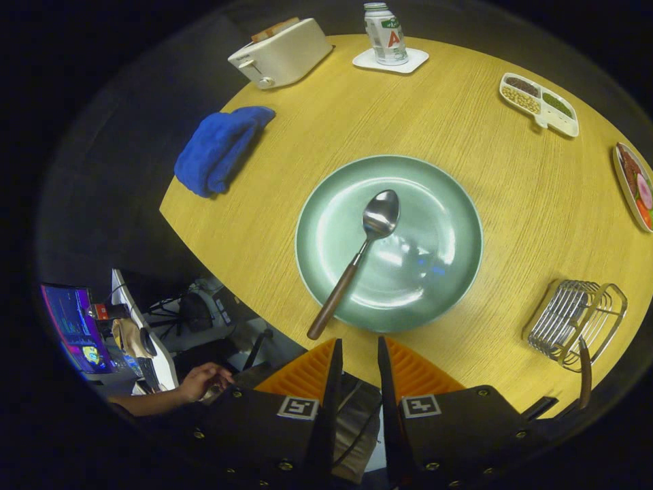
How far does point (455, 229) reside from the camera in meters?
0.211

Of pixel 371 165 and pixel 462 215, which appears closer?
pixel 462 215

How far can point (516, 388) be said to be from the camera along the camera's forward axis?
159 millimetres

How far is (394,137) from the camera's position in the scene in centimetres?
25.6

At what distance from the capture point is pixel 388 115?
0.261 m

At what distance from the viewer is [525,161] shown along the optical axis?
0.181 m

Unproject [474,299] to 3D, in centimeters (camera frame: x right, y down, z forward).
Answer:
(16.7, 7.2, 20.7)

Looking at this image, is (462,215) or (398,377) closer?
(398,377)

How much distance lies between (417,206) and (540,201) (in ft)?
0.550

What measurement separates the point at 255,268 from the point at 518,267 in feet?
1.154

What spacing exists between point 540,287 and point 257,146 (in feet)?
1.612

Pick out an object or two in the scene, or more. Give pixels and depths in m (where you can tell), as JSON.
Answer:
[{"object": "blue cloth", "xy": [218, 146], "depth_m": 0.285}, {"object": "white toaster", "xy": [279, 52]}, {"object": "wire cutlery holder", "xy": [572, 314]}, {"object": "pale green plate", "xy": [445, 204], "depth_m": 0.216}, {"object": "coaster", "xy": [413, 61]}, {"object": "round wooden table", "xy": [304, 197]}]

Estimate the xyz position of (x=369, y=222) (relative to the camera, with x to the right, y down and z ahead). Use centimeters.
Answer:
(4.7, -2.9, 24.0)

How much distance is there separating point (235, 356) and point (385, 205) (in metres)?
1.261

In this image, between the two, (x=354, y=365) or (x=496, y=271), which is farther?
(x=354, y=365)

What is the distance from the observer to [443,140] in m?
0.229

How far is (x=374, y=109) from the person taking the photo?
0.270 m

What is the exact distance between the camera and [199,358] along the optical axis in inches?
34.47
